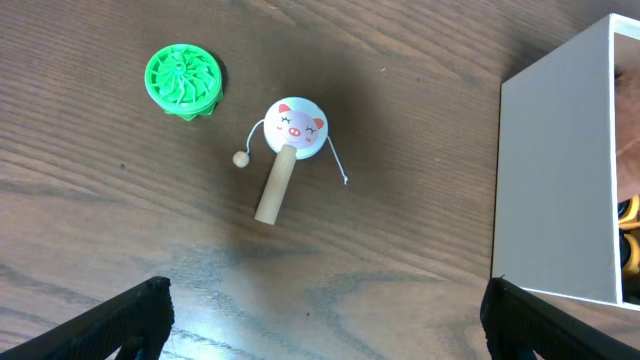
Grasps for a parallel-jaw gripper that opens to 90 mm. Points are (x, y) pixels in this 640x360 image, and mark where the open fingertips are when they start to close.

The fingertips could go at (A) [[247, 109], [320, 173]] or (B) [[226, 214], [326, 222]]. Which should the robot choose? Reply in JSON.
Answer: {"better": "A", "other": "off_balance"}

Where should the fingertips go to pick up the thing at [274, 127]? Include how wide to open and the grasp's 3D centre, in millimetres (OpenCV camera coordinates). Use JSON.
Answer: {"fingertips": [[245, 133], [338, 153]], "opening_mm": 74, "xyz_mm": [-23, -29, 256]}

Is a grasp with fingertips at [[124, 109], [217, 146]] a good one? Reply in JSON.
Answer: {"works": false, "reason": "slips"}

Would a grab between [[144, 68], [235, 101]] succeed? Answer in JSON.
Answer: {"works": true}

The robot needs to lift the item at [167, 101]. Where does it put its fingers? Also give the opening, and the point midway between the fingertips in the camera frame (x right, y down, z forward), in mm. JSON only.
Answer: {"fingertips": [[139, 106], [234, 73]], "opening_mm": 73, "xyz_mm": [-102, -69, 245]}

